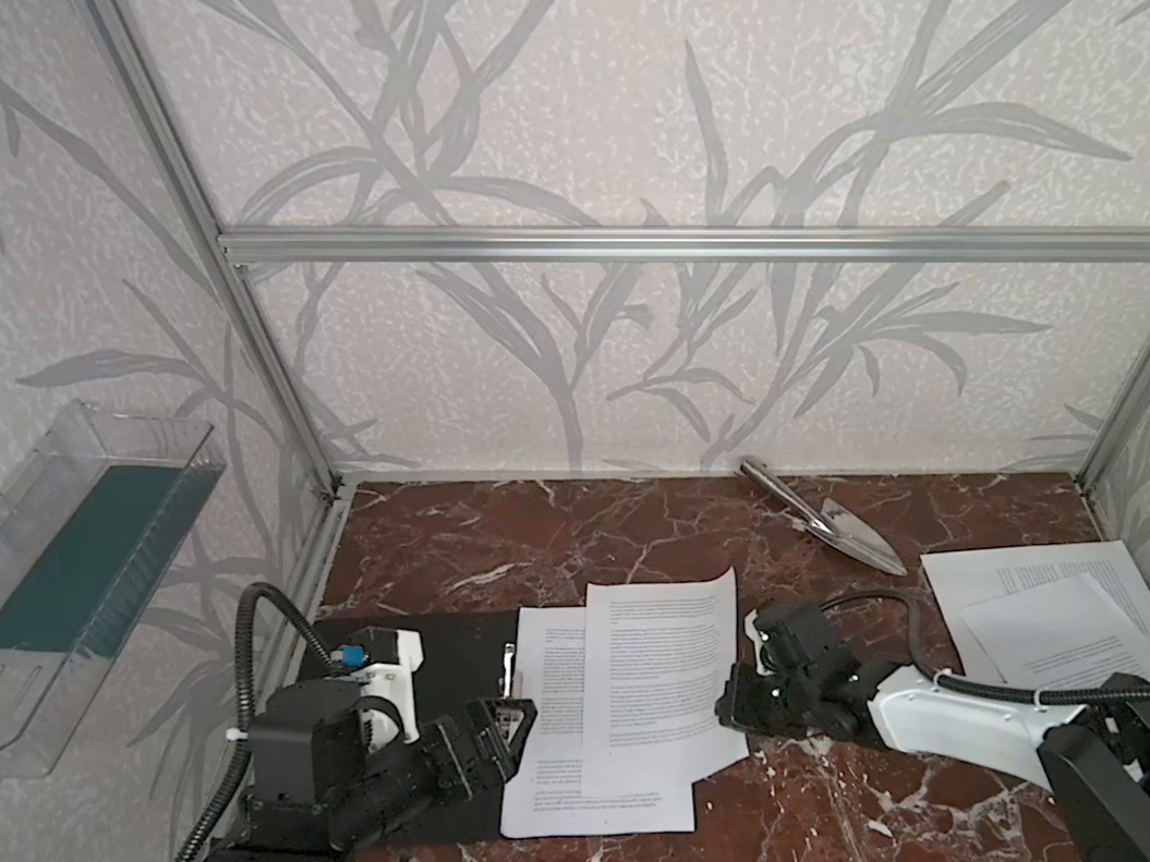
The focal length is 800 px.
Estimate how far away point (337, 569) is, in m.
1.134
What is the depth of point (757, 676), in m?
0.851
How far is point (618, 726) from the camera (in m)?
0.969
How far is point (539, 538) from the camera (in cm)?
116.8
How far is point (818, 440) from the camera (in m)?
1.236
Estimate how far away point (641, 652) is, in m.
1.037
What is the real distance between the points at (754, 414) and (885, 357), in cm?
20.2
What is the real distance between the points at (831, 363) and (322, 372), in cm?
71.5
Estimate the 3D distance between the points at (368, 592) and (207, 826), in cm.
63.5
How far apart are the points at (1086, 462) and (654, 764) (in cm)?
83.6
